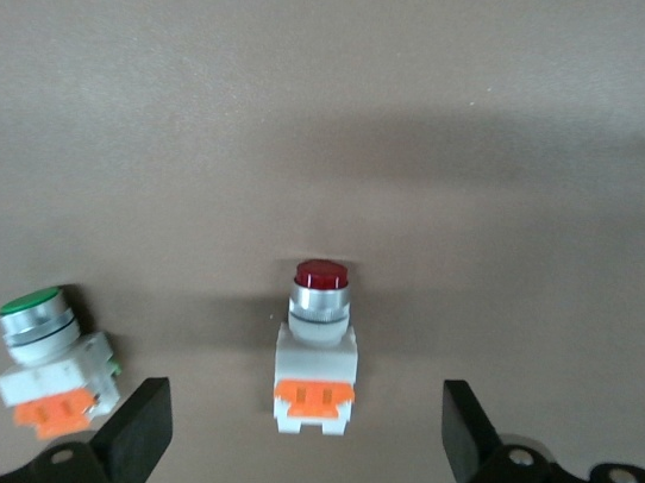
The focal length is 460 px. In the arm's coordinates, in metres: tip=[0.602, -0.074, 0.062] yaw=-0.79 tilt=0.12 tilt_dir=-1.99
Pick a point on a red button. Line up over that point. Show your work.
Red button: at (317, 345)
Where the gripper would land: (308, 353)
Gap right in the image ≈ 0.004 m
Gap up in the image ≈ 0.003 m
Image right, in the arm's axes = (cos(yaw), sin(yaw)) = (cos(-0.79), sin(-0.79)) = (0.704, -0.710)
Image up, in the arm's axes = (-sin(yaw), cos(yaw)) = (0.710, 0.704)
Move = gap right * image right + gap up * image up = 0.004 * (0.704, -0.710) + 0.003 * (0.710, 0.704) = (0.005, -0.001) m
New position = tip + move = (0.602, -0.074) + (0.005, -0.001) = (0.607, -0.075) m
Length of the move = sqrt(0.005^2 + (-0.001)^2) = 0.005 m
Already lined up (within 0.02 m)? 0.005 < 0.02, so yes
